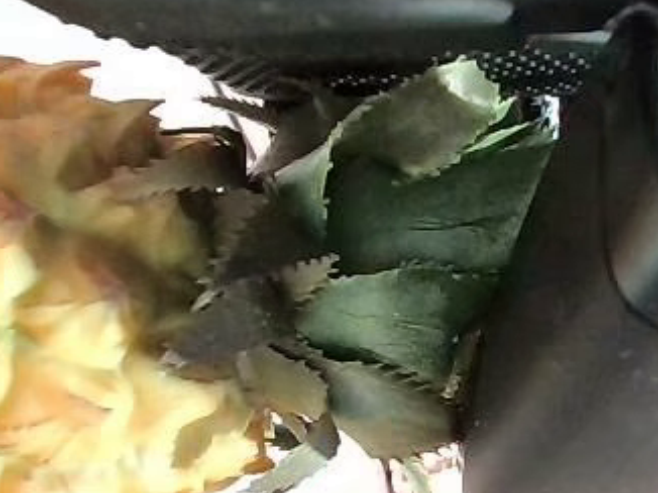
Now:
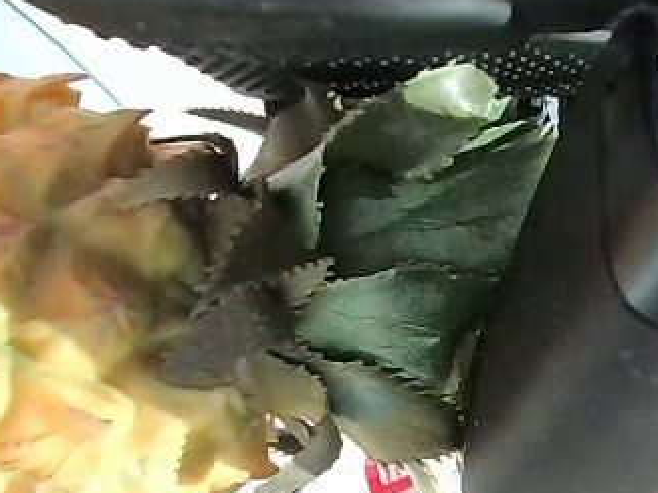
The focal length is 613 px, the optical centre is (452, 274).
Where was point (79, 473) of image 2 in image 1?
moved
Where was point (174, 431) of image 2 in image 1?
moved
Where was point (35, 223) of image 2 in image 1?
moved
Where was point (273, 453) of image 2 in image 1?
on the gripper
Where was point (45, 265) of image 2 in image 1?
moved
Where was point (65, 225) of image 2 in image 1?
moved
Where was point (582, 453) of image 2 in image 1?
on the gripper
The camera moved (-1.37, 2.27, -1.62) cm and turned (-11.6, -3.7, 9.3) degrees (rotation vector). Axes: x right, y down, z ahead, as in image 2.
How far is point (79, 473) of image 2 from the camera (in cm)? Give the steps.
In image 1: it moved, so can't triangulate
Estimated depth ≈ 8.8 cm
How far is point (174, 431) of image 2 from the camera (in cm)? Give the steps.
In image 1: it moved, so can't triangulate
Estimated depth ≈ 9.4 cm
